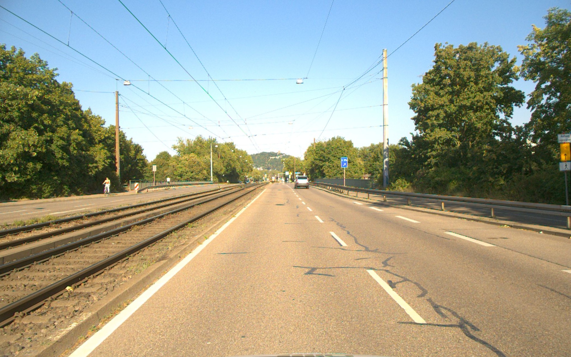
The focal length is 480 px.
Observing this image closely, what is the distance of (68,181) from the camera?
46029 millimetres

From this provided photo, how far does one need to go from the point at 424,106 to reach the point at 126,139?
5358cm

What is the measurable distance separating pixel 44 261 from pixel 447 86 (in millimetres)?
29325

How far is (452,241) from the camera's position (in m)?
11.9

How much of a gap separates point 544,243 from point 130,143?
225 feet

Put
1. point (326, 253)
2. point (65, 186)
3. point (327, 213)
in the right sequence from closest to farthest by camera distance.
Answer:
point (326, 253), point (327, 213), point (65, 186)

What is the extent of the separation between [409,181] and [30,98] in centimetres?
3111

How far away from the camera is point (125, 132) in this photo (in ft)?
226

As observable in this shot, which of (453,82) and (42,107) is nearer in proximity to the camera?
(453,82)

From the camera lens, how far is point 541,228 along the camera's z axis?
14.2 m

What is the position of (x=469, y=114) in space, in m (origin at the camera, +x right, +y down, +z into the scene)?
(11.94, -3.87, 31.99)

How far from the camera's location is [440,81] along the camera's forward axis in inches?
1380

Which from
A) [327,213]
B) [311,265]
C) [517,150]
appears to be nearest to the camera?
[311,265]

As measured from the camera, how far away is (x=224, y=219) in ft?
53.8

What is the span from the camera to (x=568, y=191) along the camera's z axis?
1885 cm

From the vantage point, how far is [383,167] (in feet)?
147

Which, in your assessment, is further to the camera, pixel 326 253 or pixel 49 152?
pixel 49 152

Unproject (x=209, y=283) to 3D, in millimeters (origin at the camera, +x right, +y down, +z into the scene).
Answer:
(-1170, 1497, 6984)

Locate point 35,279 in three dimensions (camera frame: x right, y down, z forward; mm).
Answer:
(-3995, 1548, 7520)

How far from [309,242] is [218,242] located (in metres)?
2.19

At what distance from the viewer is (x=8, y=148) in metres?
36.7

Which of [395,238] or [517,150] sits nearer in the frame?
[395,238]

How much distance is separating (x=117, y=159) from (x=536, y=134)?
5003 centimetres
